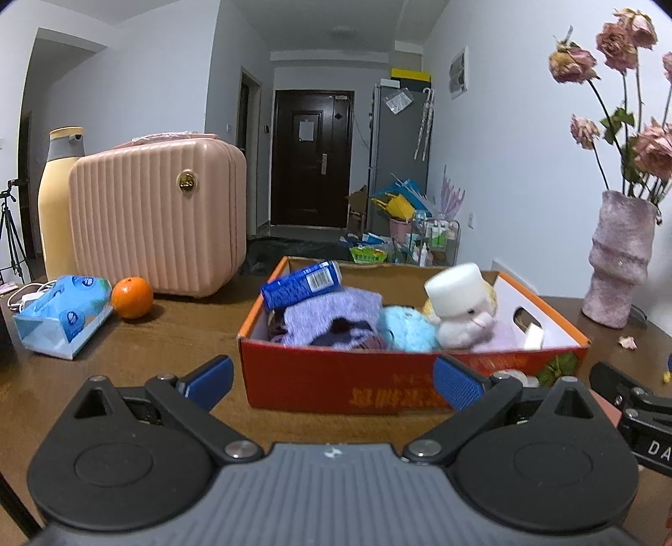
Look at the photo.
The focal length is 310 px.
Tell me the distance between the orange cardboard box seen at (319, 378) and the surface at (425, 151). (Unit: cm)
Somewhere around 294.3 cm.
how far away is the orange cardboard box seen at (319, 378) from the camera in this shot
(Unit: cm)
23.6 cm.
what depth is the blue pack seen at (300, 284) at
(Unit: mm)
The depth is 291 mm.
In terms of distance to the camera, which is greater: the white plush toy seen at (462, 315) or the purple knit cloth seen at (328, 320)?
The white plush toy.
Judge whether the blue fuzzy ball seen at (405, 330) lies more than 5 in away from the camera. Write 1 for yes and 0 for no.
1
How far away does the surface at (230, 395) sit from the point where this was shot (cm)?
It's roughly 26.6 cm from the lens.
